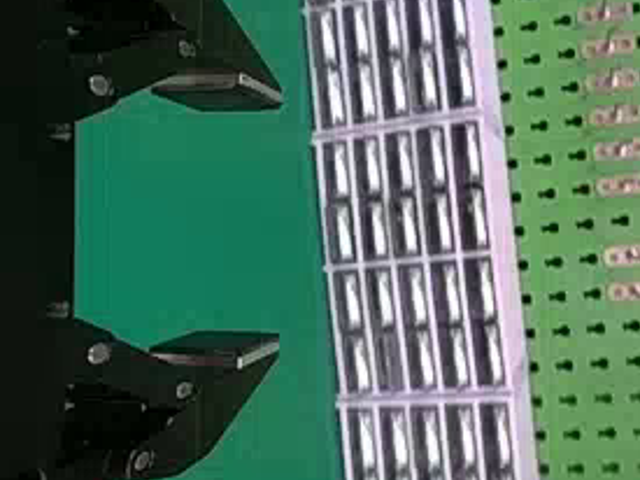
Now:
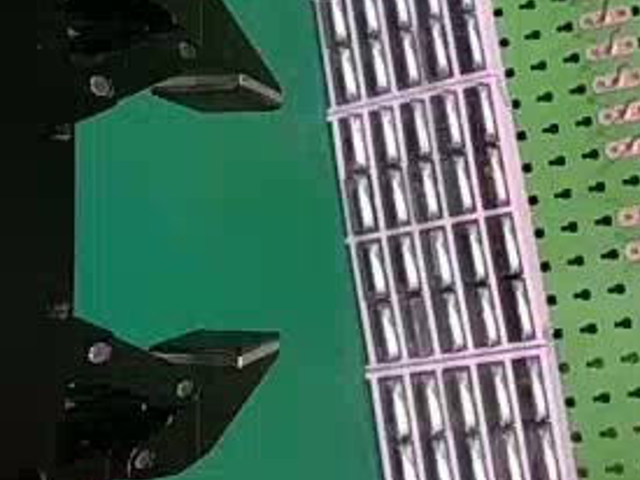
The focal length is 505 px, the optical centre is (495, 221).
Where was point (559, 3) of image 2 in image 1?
[562, 27]
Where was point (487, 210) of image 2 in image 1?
[466, 252]
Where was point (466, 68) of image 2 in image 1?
[455, 103]
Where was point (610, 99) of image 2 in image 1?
[607, 133]
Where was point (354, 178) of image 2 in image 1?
[335, 206]
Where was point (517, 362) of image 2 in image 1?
[485, 407]
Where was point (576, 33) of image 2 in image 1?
[576, 61]
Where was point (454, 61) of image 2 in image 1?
[444, 94]
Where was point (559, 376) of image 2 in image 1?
[530, 413]
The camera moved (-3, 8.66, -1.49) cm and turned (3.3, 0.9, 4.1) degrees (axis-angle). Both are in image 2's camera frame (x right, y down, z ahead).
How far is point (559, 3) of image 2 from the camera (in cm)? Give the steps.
Match in image 1: (562, 27)
Lens distortion: small
Corrected for the turn = (562, 27) rotated by (-3.3, -0.9, -4.1) degrees = (540, 56)
Parallax in y = 56 − 3 = 53 px
Pixels from centre = 56 − 221 = -165 px
Depth = (focal length × move down − pixels from centre × move ahead) ÷ parallax = (505 × 8.66 − (-165) × (-1.49)) ÷ 53 = (4373.3 − 245.85) ÷ 53 = 4127.45 ÷ 53 = 77.9 cm
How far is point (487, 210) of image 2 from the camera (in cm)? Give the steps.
Match in image 1: (466, 252)
Lens distortion: small
Corrected for the turn = (466, 252) rotated by (-3.3, -0.9, -4.1) degrees = (461, 284)
Parallax in y = 284 − 210 = 74 px
Pixels from centre = 284 − 221 = 63 px
Depth = (focal length × move down − pixels from centre × move ahead) ÷ parallax = (505 × 8.66 − 63 × (-1.49)) ÷ 74 = (4373.3 − (-93.87)) ÷ 74 = 4467.17 ÷ 74 = 60.4 cm
